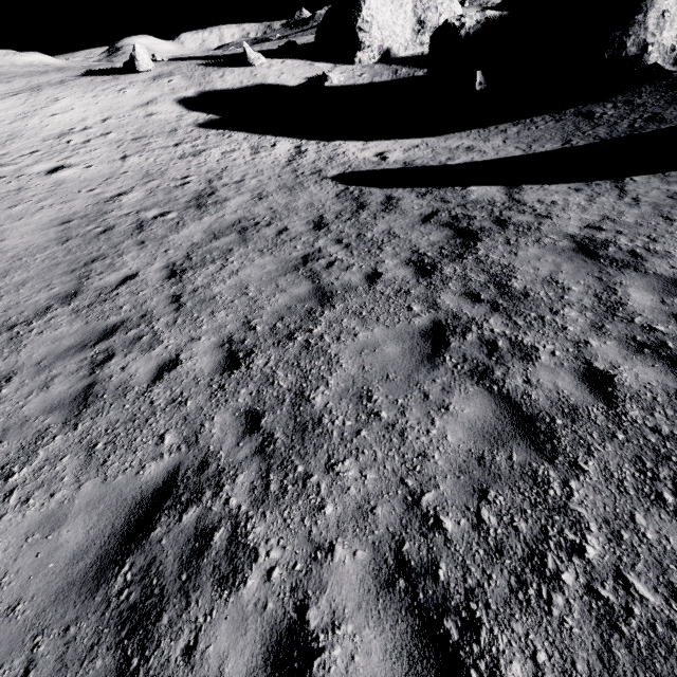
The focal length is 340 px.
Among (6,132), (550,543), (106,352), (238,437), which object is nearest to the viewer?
(550,543)

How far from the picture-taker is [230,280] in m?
7.45

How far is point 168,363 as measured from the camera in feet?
17.5

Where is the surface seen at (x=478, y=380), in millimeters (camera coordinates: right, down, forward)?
(1736, 517, 4191)

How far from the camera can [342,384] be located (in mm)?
4453

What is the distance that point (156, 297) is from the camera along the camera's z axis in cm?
717

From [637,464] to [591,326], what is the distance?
2.29m

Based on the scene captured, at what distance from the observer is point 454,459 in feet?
11.1

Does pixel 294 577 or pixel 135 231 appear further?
pixel 135 231

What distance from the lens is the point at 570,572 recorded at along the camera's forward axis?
2514 mm

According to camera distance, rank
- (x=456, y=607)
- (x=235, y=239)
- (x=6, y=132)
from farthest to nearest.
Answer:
(x=6, y=132)
(x=235, y=239)
(x=456, y=607)

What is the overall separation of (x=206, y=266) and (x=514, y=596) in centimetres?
815

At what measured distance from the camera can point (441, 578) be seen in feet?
8.55

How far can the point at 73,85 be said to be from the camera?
26.2 metres

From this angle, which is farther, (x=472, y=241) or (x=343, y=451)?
(x=472, y=241)

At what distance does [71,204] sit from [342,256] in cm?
1167

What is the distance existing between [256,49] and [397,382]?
153ft

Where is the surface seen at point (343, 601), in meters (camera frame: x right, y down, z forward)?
(0.04, 2.00, 2.58)

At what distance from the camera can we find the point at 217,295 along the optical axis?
22.9 feet

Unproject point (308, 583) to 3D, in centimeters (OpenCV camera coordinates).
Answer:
(-24, 196, 271)

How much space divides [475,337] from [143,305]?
6.38 metres

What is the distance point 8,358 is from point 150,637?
580 cm

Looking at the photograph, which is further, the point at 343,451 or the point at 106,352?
the point at 106,352
